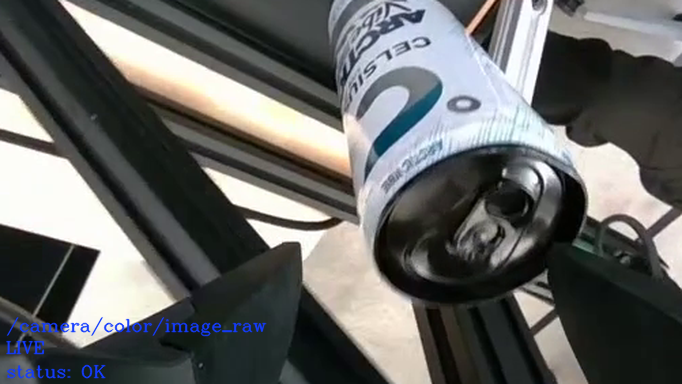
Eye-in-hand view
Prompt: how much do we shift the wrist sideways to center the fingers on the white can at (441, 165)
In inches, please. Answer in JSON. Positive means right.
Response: {"right_in": 0.1}

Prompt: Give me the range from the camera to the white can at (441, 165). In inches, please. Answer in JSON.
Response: {"result_in": 3.8}

